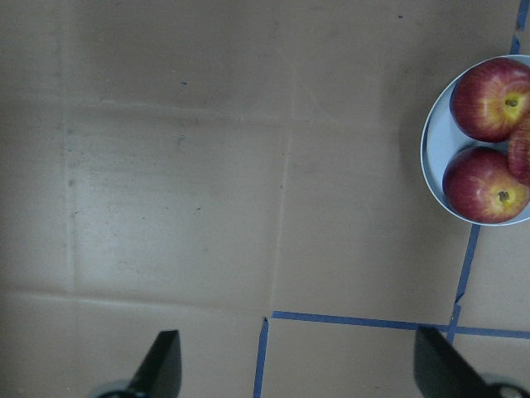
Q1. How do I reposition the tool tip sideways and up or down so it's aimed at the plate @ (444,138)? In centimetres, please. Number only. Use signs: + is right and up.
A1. (18.4, 9.4)

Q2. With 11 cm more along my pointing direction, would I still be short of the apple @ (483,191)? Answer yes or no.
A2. yes

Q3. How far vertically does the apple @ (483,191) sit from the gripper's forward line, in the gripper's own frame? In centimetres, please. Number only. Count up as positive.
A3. 4.1

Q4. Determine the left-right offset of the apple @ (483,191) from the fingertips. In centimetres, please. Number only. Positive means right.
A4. 20.0

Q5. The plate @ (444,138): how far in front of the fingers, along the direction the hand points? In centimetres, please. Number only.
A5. 27.9

